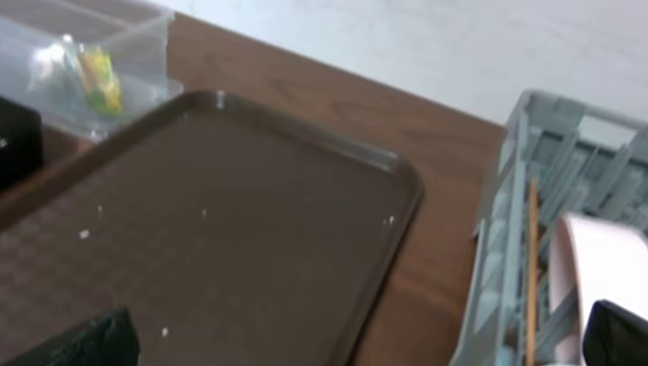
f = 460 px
<question>Looking at this photo, what's the depth of the spot at pixel (382,326)?</question>
<answer>The spot at pixel (382,326) sits 0.348 m from the camera.</answer>
<question>What is the distance between the camera and the spot at pixel (391,306)?</question>
<answer>The distance between the lens and the spot at pixel (391,306) is 0.363 m.</answer>
<question>Does the spot at pixel (592,253) lie beyond 0.14 m of the camera? Yes or no?</question>
<answer>yes</answer>
<question>How much extra distance from the camera does the spot at pixel (573,96) have compared with the spot at pixel (448,250)?</question>
<answer>Depth-wise, the spot at pixel (573,96) exceeds the spot at pixel (448,250) by 0.130 m.</answer>
